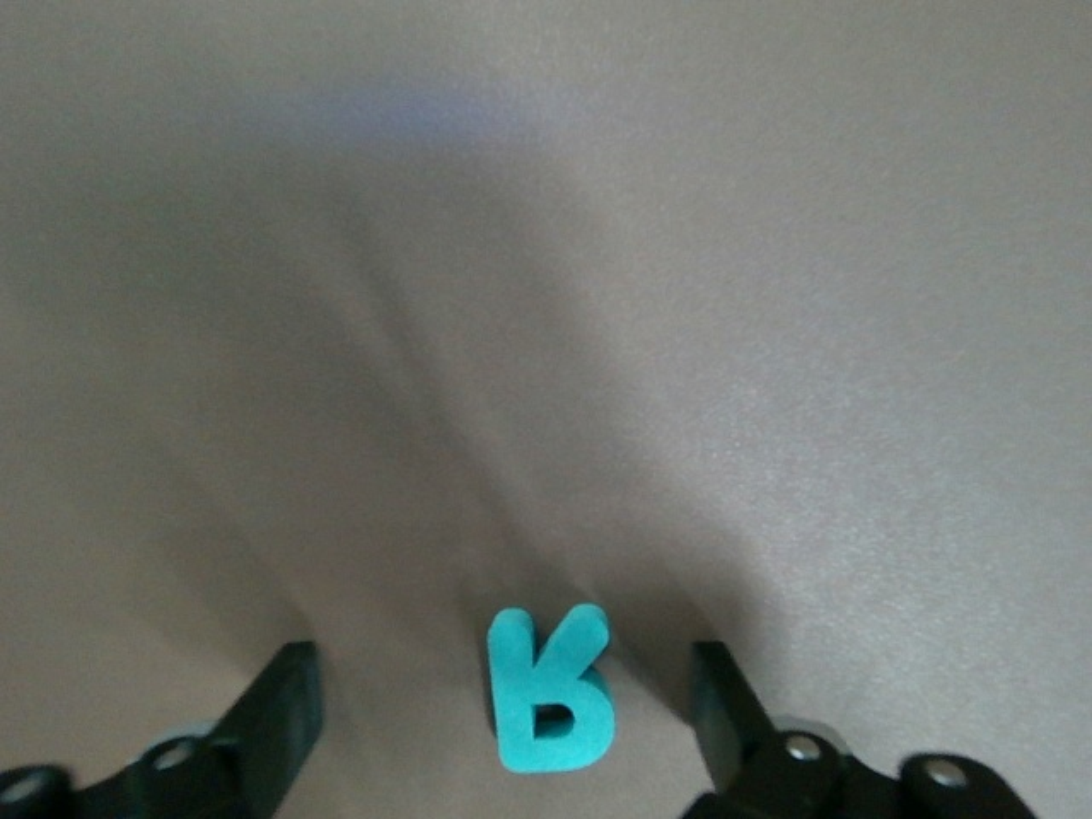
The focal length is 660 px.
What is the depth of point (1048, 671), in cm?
14.2
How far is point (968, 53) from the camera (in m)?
0.13
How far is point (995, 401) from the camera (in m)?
0.14
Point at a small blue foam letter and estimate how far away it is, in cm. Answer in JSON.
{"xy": [551, 700], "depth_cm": 13.9}
